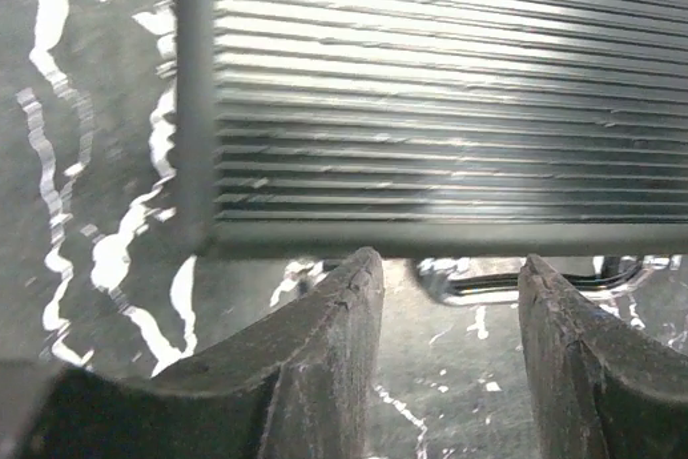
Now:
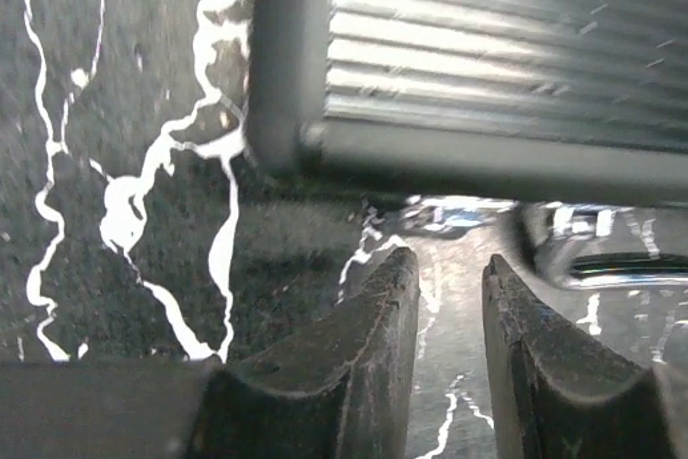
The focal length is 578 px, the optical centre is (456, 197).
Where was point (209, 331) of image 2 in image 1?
[178, 341]
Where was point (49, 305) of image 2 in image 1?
[64, 325]
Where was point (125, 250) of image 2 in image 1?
[110, 289]
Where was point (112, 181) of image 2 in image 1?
[100, 240]
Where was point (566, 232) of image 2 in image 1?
[431, 269]
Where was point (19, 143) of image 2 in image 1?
[33, 218]
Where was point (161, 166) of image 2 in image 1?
[136, 227]
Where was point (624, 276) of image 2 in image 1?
[501, 293]
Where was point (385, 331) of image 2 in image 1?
on the gripper
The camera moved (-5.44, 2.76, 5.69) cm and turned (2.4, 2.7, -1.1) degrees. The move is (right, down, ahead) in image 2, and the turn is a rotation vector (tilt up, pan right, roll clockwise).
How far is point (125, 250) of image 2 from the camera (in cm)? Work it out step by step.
Match in image 1: (110, 289)
Lens distortion: small
Corrected for the turn = (110, 289) rotated by (-2.4, -2.7, 1.1) degrees = (67, 310)
Parallax in y = 310 − 250 = 60 px
Pixels from centre = 310 − 197 = 113 px
Depth = (focal length × move down − pixels from centre × move ahead) ÷ parallax = (578 × 2.76 − 113 × 5.69) ÷ 60 = (1595.28 − 642.97) ÷ 60 = 952.31 ÷ 60 = 15.9 cm
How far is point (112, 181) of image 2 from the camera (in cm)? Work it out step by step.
Match in image 1: (100, 240)
Lens distortion: small
Corrected for the turn = (100, 240) rotated by (-2.4, -2.7, 1.1) degrees = (59, 259)
Parallax in y = 259 − 181 = 78 px
Pixels from centre = 259 − 197 = 62 px
Depth = (focal length × move down − pixels from centre × move ahead) ÷ parallax = (578 × 2.76 − 62 × 5.69) ÷ 78 = (1595.28 − 352.78) ÷ 78 = 1242.5 ÷ 78 = 15.9 cm
